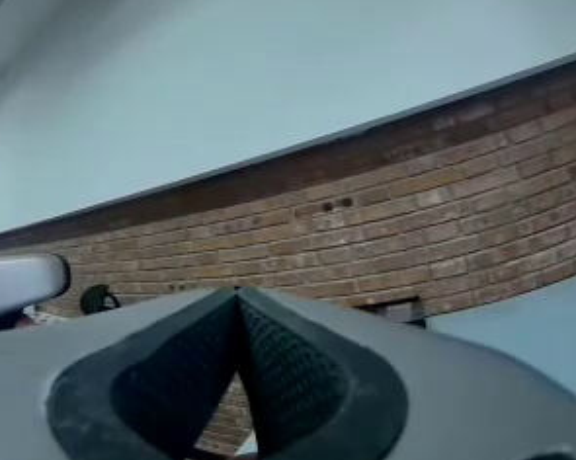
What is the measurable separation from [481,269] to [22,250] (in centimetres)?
296.5

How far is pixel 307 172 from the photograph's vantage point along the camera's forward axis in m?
1.10

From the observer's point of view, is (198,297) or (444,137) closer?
(198,297)

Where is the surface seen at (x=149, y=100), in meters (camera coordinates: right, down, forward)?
(-0.638, -0.578, 1.165)

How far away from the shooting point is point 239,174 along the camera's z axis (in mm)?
1195

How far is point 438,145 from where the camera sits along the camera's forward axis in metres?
0.94

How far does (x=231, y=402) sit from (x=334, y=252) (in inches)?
32.83

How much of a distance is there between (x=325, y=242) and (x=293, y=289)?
0.22 m

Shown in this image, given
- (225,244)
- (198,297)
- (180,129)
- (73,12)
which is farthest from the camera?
(73,12)

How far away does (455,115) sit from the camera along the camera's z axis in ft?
2.98

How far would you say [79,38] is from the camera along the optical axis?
135.4 cm

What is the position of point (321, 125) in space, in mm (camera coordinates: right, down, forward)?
(116, -335, 929)

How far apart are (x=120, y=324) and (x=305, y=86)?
1.00 metres

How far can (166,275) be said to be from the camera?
4.489 ft

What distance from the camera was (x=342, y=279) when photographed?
1095mm

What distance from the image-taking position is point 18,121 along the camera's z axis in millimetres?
1680

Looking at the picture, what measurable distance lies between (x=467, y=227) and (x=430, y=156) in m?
0.26

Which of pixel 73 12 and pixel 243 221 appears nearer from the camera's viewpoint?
pixel 243 221

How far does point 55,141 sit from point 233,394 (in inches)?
69.49

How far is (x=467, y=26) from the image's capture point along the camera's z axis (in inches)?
28.82

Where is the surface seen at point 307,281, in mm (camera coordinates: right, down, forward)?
(73, 193, 1139)

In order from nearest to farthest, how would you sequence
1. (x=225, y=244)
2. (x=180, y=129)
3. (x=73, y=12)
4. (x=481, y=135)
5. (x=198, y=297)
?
(x=198, y=297)
(x=481, y=135)
(x=180, y=129)
(x=225, y=244)
(x=73, y=12)
